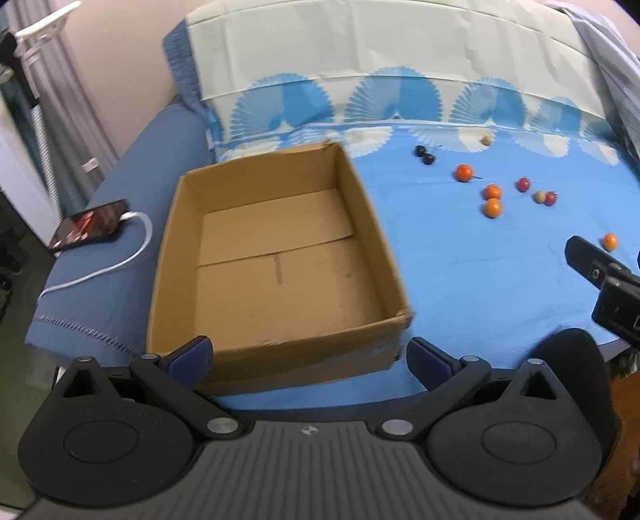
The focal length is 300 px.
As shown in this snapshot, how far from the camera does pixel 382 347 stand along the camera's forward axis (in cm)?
31.6

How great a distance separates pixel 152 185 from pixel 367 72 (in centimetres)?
56.3

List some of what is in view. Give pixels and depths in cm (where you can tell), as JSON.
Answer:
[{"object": "phone", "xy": [90, 226], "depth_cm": 36.3}, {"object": "white cable", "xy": [148, 231]}, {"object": "empty cardboard box", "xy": [280, 256], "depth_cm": 47.4}]

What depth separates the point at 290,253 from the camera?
0.477 m

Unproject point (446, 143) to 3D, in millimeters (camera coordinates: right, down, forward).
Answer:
(339, -314, 650)

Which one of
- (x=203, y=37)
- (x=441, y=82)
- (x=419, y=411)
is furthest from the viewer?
(x=441, y=82)

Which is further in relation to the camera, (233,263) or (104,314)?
(233,263)

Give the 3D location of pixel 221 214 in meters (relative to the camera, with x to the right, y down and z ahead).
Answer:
(-0.173, -0.102, 0.546)

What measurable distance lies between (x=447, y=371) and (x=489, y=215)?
518 mm

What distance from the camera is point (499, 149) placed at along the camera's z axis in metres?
0.623

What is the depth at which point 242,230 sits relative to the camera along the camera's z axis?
517mm

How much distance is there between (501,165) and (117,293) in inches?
31.78

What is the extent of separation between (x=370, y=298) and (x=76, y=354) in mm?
397

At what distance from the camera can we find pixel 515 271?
0.425m

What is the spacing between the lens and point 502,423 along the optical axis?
0.053 m

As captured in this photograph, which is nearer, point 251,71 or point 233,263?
point 233,263

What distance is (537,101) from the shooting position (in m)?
0.603

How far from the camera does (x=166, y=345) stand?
31.8cm
